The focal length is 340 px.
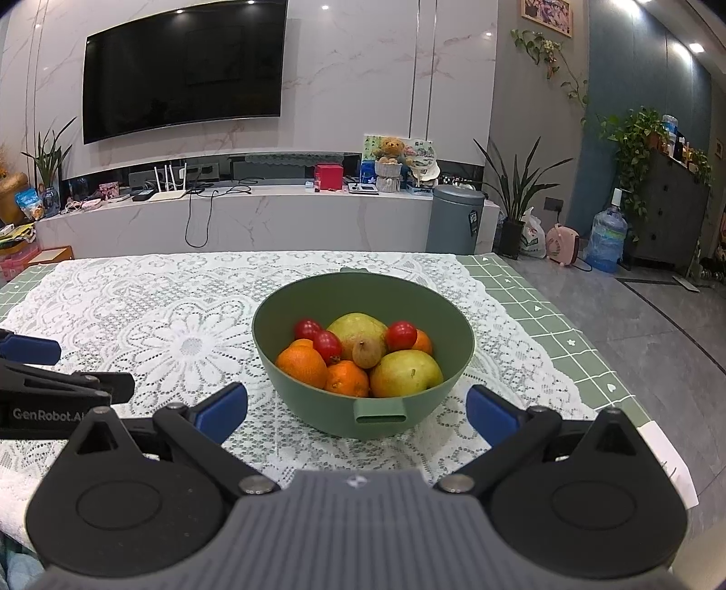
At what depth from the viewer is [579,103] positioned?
161.2 centimetres

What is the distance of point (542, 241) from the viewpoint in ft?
6.08

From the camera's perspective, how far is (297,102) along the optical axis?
5.031 ft

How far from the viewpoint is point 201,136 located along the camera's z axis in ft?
5.05

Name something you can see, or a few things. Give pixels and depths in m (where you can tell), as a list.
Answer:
- green checked table [567,336]: 0.435 m
- green bowl [363,413]: 0.203 m
- white paper [667,459]
- small brown kiwi [365,352]: 0.293 m

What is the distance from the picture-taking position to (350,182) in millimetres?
1765

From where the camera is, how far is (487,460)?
65 millimetres

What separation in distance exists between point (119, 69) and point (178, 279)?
171.1cm

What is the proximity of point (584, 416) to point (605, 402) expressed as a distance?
1.96 inches

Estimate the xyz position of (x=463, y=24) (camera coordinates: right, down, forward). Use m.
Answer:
(0.603, -1.603, 1.370)

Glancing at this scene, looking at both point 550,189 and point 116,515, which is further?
point 550,189

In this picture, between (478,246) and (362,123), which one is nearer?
(362,123)

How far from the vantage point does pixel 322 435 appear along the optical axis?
28.1 centimetres

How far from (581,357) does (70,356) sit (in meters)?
0.69

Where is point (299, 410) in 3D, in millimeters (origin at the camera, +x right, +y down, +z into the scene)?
(-46, 82, 254)

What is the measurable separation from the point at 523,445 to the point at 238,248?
5.662ft

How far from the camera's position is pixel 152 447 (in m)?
0.08

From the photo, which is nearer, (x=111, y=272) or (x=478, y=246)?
(x=111, y=272)
